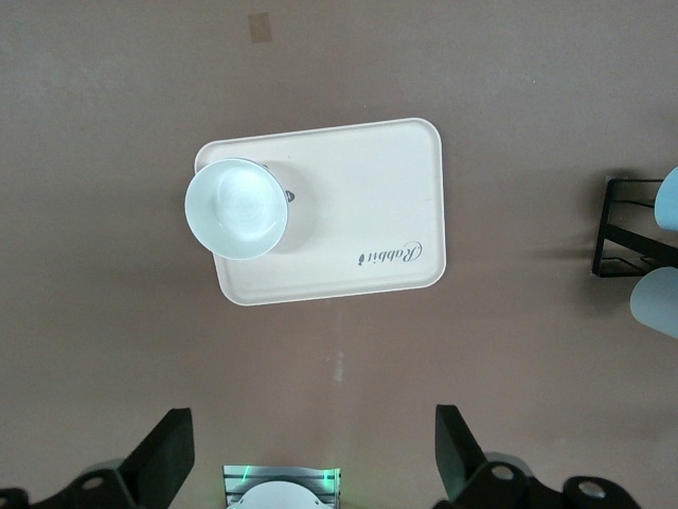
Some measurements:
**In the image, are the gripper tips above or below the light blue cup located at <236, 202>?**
below

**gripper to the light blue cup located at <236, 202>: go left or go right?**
left

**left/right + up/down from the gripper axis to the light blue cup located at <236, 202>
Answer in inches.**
left by 4.8, up by 4.0

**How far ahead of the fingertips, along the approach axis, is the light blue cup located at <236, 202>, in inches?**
14.3

